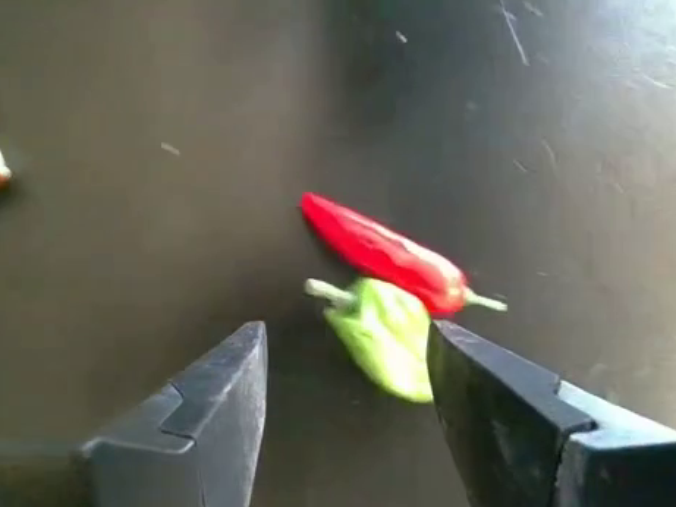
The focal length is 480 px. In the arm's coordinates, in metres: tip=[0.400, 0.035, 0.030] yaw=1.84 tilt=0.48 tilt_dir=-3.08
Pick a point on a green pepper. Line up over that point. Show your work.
Green pepper: at (380, 336)
Going straight down, the gripper lands at: (343, 337)
Offset right in the image ≈ 0.009 m
Offset up in the image ≈ 0.000 m
Image right, in the arm's axes = (cos(yaw), sin(yaw)) = (cos(1.84), sin(1.84)) = (-0.266, 0.964)
Image up, in the arm's axes = (-sin(yaw), cos(yaw)) = (-0.964, -0.266)
Move = offset right · image right + offset up · image up = 0.009 · (-0.266, 0.964) + 0.000 · (-0.964, -0.266) = (-0.002, 0.009) m
Goal = tip + move = (0.400, 0.035) + (-0.002, 0.009) = (0.398, 0.044) m
Distance to move = √((-0.002)² + 0.009²) = 0.009 m
Already lined up (within 0.02 m)? 0.009 < 0.02, so yes
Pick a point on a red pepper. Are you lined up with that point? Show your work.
Red pepper: at (383, 252)
Going straight down, the gripper lands at: (343, 337)
Offset right in the image ≈ 0.012 m
Offset up in the image ≈ 0.024 m
Image right, in the arm's axes = (cos(yaw), sin(yaw)) = (cos(1.84), sin(1.84)) = (-0.266, 0.964)
Image up, in the arm's axes = (-sin(yaw), cos(yaw)) = (-0.964, -0.266)
Move = offset right · image right + offset up · image up = 0.012 · (-0.266, 0.964) + 0.024 · (-0.964, -0.266) = (-0.026, 0.005) m
Goal = tip + move = (0.400, 0.035) + (-0.026, 0.005) = (0.374, 0.040) m
Distance to move = √((-0.026)² + 0.005²) = 0.026 m
Lined up (within 0.02 m)? 0.026 ≥ 0.02, so no
